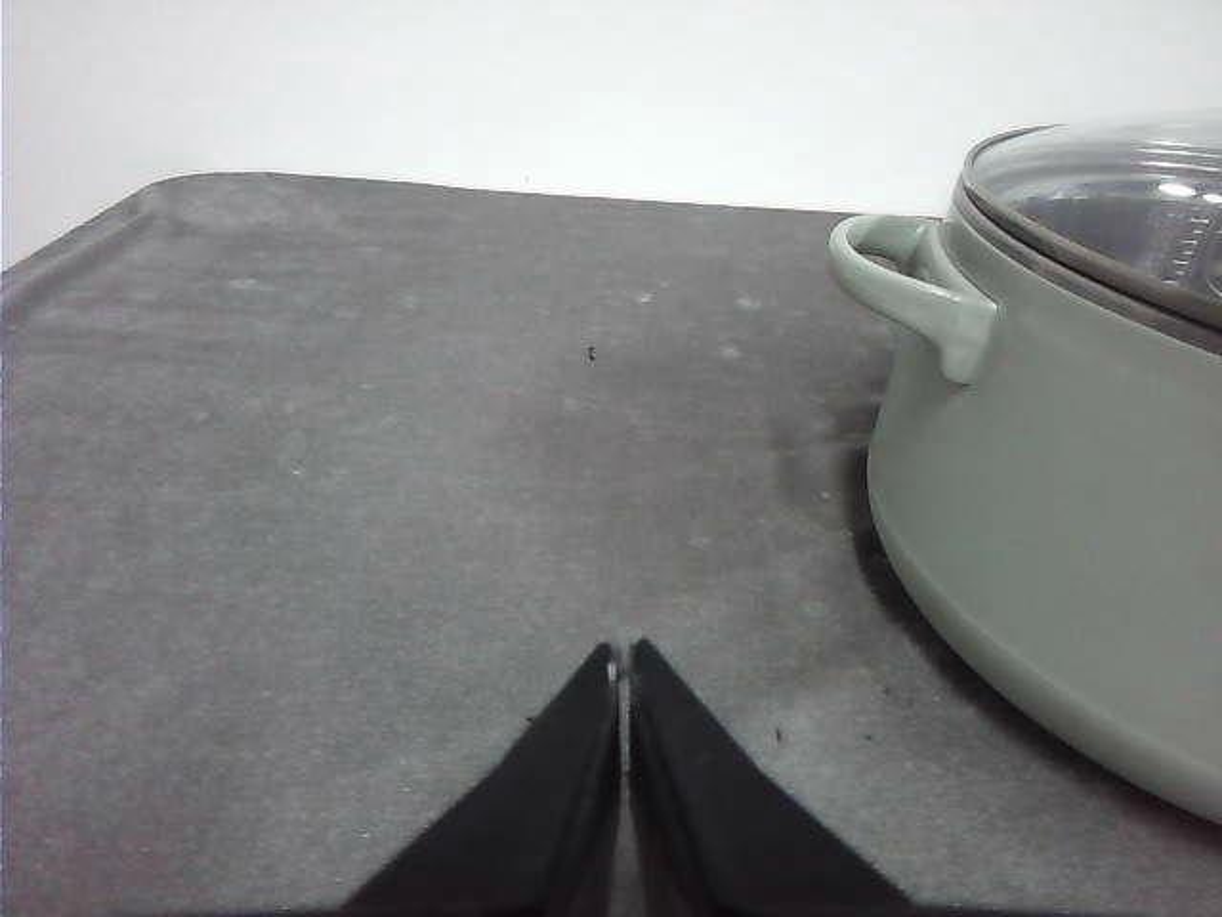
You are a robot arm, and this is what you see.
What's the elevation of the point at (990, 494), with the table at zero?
7.7 cm
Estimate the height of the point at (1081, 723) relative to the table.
3.0 cm
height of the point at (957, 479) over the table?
7.3 cm
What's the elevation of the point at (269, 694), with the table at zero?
0.0 cm
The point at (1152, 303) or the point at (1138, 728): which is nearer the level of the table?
The point at (1138, 728)
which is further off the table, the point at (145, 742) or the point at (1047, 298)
The point at (1047, 298)
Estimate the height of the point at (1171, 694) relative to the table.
5.7 cm
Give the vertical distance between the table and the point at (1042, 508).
8.3 cm
